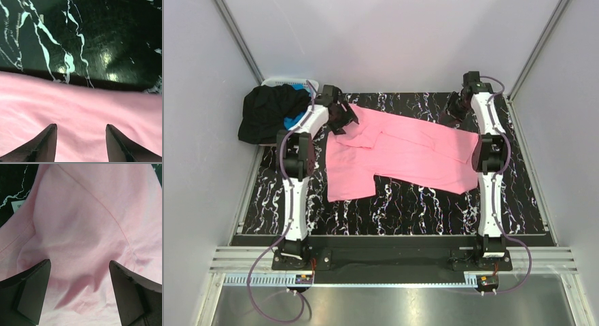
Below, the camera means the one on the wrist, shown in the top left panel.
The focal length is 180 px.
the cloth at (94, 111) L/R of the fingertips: right
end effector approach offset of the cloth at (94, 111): 1.6 in
